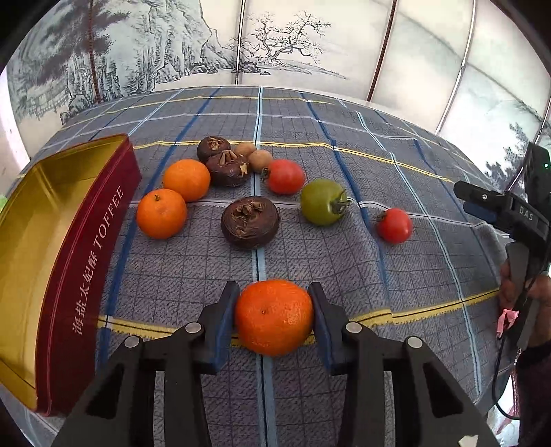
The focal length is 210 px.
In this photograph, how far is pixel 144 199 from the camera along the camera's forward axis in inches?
5.19

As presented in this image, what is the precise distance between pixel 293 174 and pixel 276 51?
623 mm

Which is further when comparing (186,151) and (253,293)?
(186,151)

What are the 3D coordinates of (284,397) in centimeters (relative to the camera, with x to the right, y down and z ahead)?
(0.6, 9.0, 9.1)

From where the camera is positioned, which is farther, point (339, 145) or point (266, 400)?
point (339, 145)

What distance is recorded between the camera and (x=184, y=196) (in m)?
0.15

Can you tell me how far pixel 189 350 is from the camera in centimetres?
6.3

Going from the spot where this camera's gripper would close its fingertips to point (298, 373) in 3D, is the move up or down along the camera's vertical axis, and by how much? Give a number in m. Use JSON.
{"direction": "down", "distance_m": 0.044}

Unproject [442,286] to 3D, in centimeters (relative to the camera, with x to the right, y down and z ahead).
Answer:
(15.5, 4.9, 14.6)

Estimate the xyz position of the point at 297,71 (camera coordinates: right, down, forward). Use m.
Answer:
(0.077, -0.544, 0.558)

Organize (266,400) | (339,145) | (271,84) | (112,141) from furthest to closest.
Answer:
1. (271,84)
2. (339,145)
3. (112,141)
4. (266,400)

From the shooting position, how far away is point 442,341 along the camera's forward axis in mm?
113

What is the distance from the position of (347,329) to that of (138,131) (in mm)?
366

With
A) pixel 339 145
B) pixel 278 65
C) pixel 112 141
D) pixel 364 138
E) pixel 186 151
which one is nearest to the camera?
pixel 112 141

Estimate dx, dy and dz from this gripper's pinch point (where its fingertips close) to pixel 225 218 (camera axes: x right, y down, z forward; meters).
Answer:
(-0.033, -0.045, 0.010)

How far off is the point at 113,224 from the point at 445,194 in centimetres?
42.3

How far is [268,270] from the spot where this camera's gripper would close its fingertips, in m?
0.01

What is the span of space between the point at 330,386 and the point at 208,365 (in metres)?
0.08

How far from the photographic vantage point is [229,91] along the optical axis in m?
0.41

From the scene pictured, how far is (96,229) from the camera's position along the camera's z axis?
111 mm

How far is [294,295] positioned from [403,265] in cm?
11.7

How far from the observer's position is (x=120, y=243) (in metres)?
0.14

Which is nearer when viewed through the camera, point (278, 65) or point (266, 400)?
point (266, 400)

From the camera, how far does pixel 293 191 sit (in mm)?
184

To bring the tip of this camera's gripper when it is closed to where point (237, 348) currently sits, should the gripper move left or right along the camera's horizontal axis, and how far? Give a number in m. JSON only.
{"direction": "left", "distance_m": 0.021}

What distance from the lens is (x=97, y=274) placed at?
109 mm

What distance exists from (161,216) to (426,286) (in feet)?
0.71
